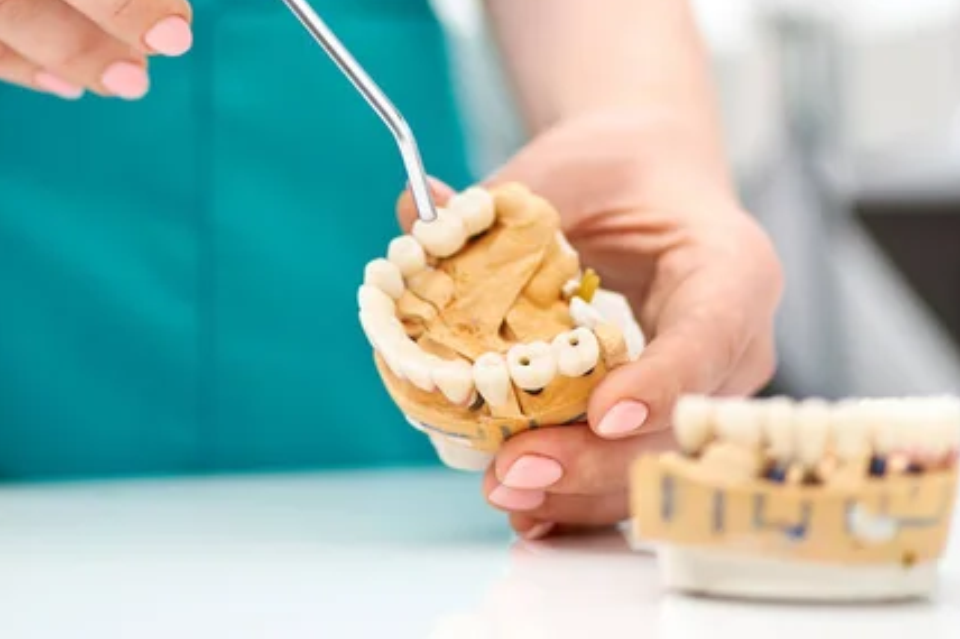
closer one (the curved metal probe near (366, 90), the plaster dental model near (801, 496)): The plaster dental model.
